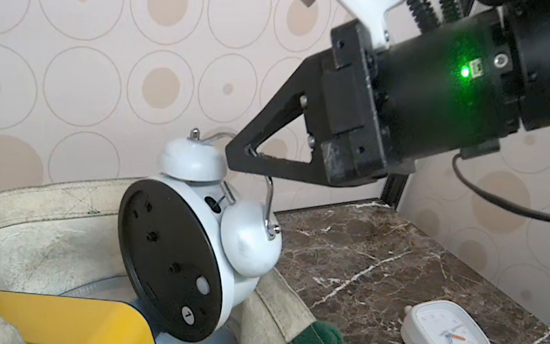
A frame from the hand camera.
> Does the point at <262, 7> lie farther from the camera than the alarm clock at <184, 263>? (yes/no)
Yes
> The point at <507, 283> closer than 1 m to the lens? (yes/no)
Yes
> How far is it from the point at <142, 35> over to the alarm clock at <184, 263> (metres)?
0.417 m
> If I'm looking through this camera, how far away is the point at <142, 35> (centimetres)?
61.9 cm
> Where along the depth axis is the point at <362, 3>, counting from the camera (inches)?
9.8 in
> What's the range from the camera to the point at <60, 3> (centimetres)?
54.9 cm
